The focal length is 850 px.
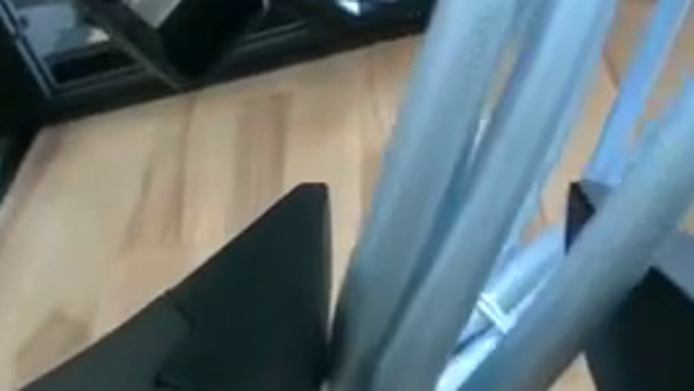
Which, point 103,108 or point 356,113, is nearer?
point 356,113

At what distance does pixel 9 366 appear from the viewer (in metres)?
0.421

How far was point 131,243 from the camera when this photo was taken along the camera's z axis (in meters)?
0.466

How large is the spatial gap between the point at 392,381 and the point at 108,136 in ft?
1.618

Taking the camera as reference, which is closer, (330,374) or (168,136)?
(330,374)

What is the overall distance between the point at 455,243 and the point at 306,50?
0.477 meters

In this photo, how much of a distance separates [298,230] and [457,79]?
0.95 inches

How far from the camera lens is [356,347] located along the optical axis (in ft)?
0.308

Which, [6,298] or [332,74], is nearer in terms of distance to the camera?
[6,298]

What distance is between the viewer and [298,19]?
547 mm

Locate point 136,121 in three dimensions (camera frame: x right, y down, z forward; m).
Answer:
(-0.137, -0.050, 0.563)

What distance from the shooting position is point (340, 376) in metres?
0.096

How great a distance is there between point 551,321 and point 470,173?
0.054 feet

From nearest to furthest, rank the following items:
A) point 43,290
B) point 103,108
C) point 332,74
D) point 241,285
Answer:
point 241,285
point 43,290
point 332,74
point 103,108

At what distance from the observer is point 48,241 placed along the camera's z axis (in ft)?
1.610

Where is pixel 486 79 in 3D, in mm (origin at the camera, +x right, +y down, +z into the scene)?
(14, -12, 83)

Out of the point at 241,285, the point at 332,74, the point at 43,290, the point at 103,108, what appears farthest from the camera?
the point at 103,108

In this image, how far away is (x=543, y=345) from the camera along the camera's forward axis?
0.283 feet

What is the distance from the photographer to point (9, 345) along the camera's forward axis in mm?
433

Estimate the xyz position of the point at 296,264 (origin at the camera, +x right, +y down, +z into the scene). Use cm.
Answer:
(-0.5, 0.7, 8.6)

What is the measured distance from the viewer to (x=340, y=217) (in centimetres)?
43.1

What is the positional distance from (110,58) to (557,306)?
0.569m
